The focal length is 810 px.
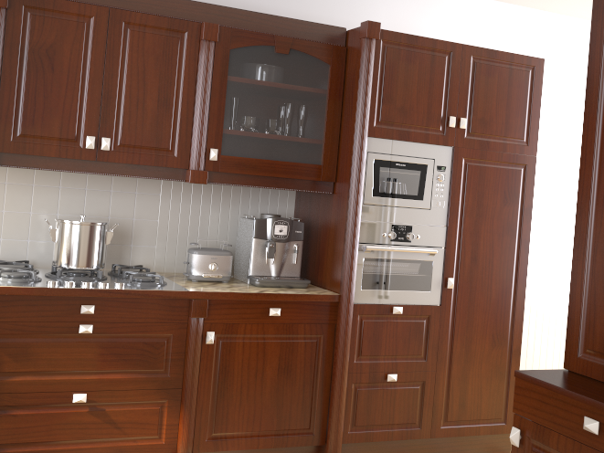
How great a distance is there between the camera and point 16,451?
124 inches

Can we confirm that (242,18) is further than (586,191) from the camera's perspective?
Yes

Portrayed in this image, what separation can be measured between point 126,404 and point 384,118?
167 centimetres

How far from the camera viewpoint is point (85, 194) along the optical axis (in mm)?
3731

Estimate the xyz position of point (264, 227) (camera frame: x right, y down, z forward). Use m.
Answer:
(-0.17, 0.01, 3.72)

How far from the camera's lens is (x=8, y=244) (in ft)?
11.8

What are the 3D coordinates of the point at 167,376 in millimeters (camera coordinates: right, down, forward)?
(-551, 614, 3361)

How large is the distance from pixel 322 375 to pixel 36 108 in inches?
65.9

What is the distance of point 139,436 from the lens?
3.33m

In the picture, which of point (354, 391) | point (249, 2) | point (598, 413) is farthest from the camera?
point (249, 2)

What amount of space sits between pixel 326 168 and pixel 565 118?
75.1 inches

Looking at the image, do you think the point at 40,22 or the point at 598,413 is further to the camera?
the point at 40,22

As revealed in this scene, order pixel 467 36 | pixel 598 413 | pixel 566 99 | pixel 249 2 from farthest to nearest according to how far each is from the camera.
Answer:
1. pixel 566 99
2. pixel 467 36
3. pixel 249 2
4. pixel 598 413

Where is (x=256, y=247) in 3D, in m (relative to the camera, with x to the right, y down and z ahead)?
(-0.21, 0.10, 3.71)

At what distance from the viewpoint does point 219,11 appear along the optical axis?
11.4 feet

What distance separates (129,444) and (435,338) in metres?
1.49

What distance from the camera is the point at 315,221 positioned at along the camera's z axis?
392 centimetres

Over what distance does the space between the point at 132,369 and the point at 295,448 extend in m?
0.85

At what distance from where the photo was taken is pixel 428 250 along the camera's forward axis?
381cm

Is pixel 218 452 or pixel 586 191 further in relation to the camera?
pixel 218 452

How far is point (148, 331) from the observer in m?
3.31

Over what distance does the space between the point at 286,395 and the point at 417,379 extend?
26.4 inches

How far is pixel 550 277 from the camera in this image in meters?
4.89
